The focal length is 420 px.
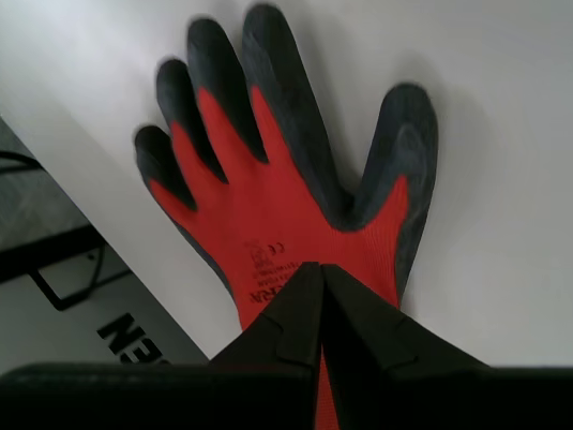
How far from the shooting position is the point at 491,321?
0.206 metres

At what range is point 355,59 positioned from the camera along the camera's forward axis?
7.96 inches

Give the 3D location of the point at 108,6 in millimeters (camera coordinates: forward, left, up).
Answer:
(252, 111, 130)

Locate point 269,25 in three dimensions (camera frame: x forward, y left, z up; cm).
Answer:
(17.8, 0.7, 8.3)

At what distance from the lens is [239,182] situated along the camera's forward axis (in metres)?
0.212

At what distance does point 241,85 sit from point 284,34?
0.113 ft

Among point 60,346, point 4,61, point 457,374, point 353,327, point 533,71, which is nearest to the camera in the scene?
point 457,374

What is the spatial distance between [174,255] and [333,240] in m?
0.124

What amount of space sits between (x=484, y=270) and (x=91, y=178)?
25.7 cm

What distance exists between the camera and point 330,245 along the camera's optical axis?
0.672 ft

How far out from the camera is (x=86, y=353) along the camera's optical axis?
1.539 ft

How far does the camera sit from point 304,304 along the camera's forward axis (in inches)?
3.08

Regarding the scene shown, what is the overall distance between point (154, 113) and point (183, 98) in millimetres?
55

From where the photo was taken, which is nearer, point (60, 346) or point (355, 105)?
point (355, 105)

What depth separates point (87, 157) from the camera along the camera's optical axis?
0.948 ft

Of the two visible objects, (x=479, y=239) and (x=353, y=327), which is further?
(x=479, y=239)

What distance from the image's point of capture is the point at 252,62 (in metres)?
0.183

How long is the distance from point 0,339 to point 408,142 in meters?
0.450

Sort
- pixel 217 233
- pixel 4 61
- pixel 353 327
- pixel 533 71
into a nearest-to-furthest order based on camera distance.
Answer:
pixel 353 327, pixel 533 71, pixel 217 233, pixel 4 61

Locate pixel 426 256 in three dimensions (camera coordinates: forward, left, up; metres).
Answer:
(0.211, -0.071, -0.021)

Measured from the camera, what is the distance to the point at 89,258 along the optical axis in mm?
557

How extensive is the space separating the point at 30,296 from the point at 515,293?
19.13 inches

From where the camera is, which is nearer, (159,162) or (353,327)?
(353,327)
